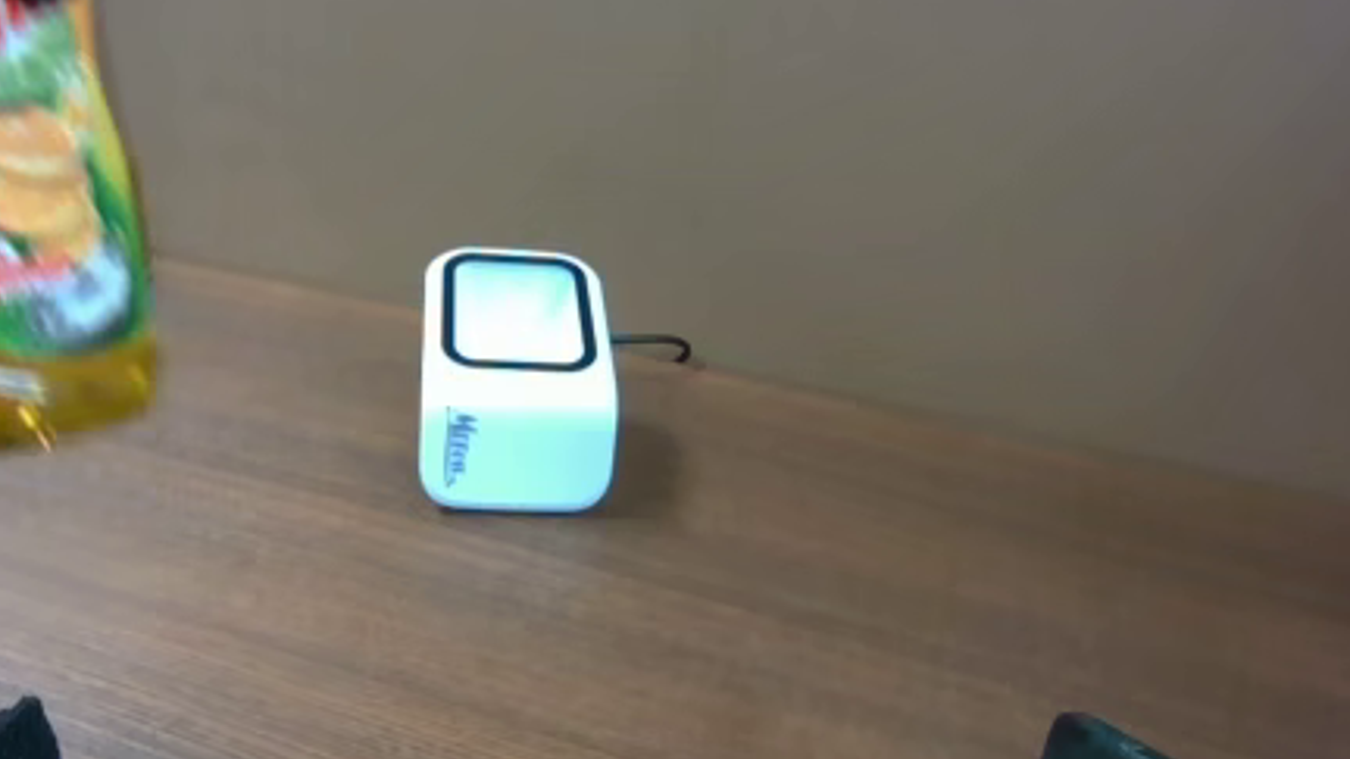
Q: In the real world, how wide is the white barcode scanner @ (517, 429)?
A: It's about 8.6 centimeters across.
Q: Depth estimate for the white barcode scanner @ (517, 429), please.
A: That's 45.4 centimeters.
